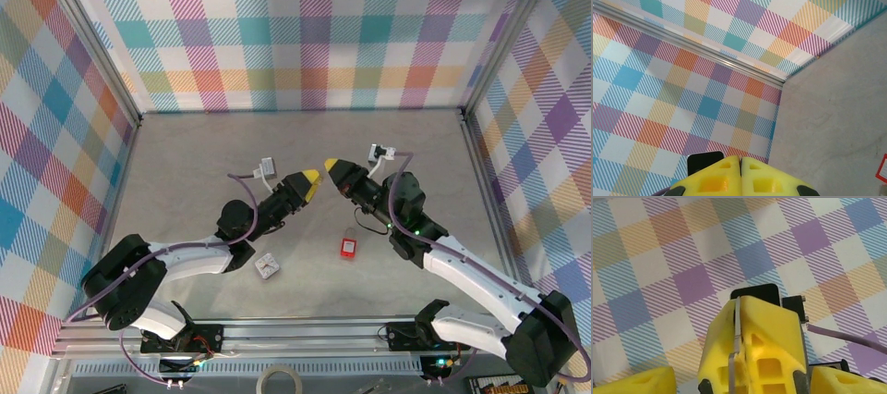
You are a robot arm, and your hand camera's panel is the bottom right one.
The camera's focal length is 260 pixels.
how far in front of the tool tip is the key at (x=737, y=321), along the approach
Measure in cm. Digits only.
2
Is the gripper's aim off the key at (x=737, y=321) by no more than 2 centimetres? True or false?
true
